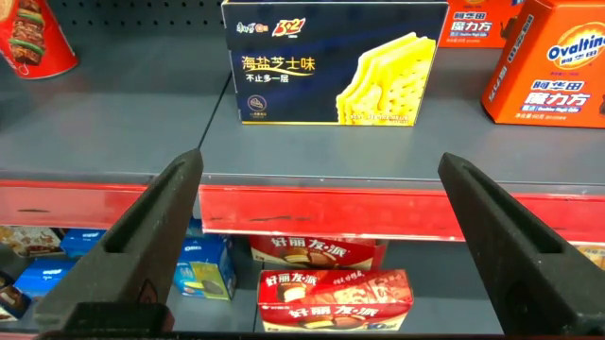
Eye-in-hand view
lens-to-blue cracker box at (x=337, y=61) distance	25.5 centimeters
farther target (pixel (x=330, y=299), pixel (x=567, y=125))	pixel (x=330, y=299)
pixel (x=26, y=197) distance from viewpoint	25.6 centimeters
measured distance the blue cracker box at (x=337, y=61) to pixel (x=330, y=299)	38.2 centimeters
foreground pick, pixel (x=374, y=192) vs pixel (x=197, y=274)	pixel (x=374, y=192)
